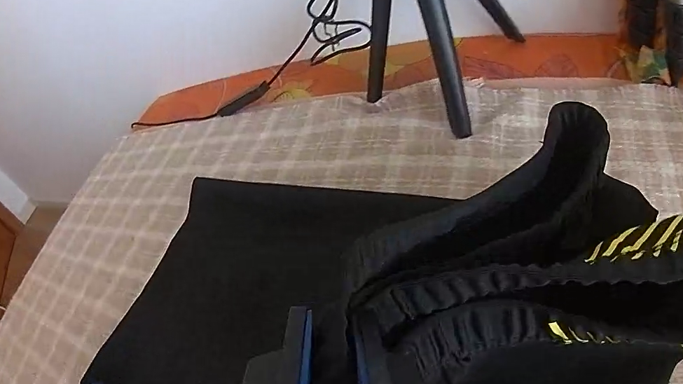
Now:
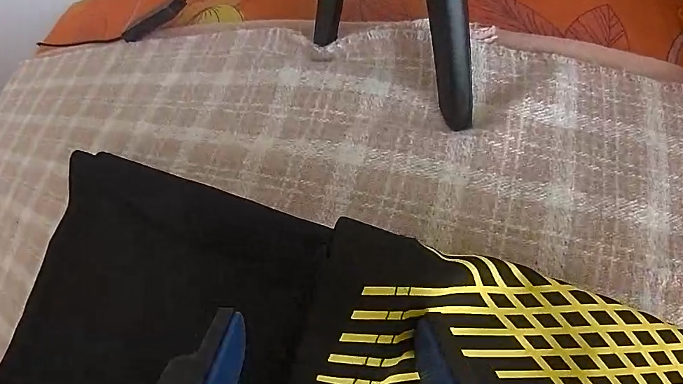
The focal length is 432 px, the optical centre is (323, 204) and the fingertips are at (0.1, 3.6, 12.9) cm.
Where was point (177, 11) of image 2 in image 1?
[263, 93]
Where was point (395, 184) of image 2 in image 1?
[425, 172]
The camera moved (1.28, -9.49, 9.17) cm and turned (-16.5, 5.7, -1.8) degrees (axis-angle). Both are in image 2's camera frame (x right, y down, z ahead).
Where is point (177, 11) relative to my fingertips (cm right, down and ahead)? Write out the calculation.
Same point in image 1: (263, 93)
Lens distortion: too large to triangulate
Depth ≈ 29.1 cm
Right of the camera ≈ -11.1 cm
Down from the camera ≈ -14.7 cm
Offset = (right, down, depth) - fingertips = (-11.1, -14.7, 29.1) - (0.1, 3.6, 12.9) = (-11.2, -18.3, 16.2) cm
Between the fingers? no
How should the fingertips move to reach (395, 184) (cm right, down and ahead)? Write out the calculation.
Same point in image 1: (425, 172)
Lens distortion: small
Without the rotation = (425, 172) rotated by (16.5, -5.7, 1.8) degrees = (388, 45)
Shift in y = 45 - 184 = -139 px
Pixels from centre = 45 - 204 = -159 px
Depth = (focal length · move down - pixels from centre · move ahead) / shift = (432 · (-9.49) - (-159) · 9.17) / (-139) = (-4099.68 - (-1458.03)) / (-139) = -2641.65 / (-139) = 19.0 cm
Right of the camera = (x - centre x) · depth / focal length = (395 - 323) · 19.0 / 432 = 3.2 cm
Down from the camera = (y - centre y) · depth / focal length = (184 - 204) · 19.0 / 432 = -0.9 cm
Offset = (right, down, depth) - fingertips = (3.2, -0.9, 19.0) - (0.1, 3.6, 12.9) = (3.1, -4.5, 6.1) cm
Between the fingers? no
